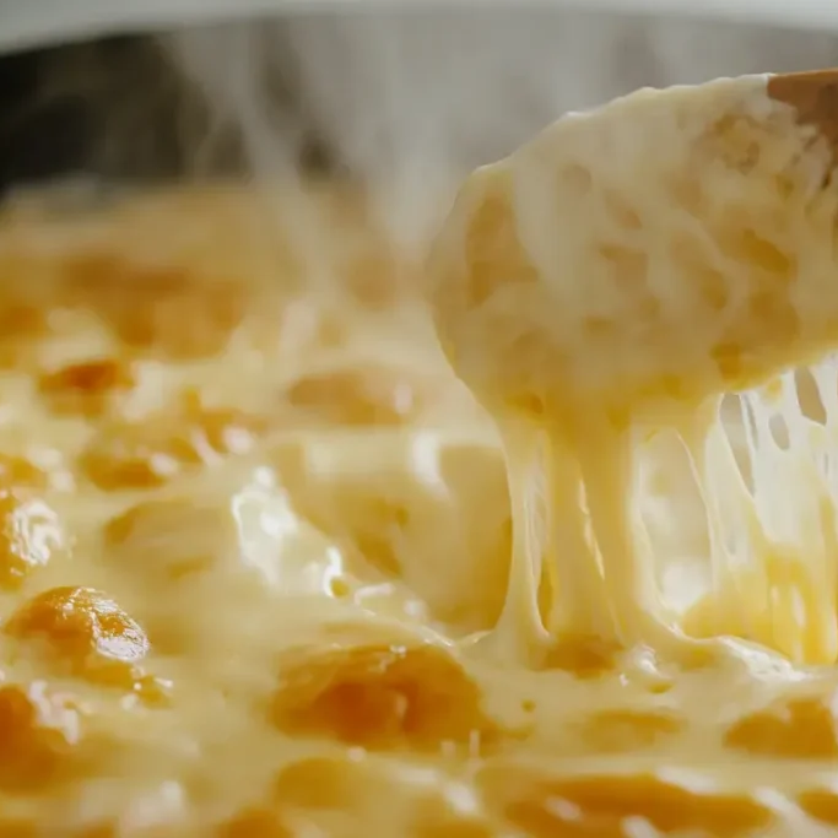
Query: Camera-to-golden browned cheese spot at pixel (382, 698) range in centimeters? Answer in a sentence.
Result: In this image, the depth of the golden browned cheese spot at pixel (382, 698) is roughly 29.9 cm.
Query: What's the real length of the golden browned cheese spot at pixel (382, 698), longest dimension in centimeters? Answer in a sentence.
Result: The physical length of the golden browned cheese spot at pixel (382, 698) comes to roughly 2.7 cm.
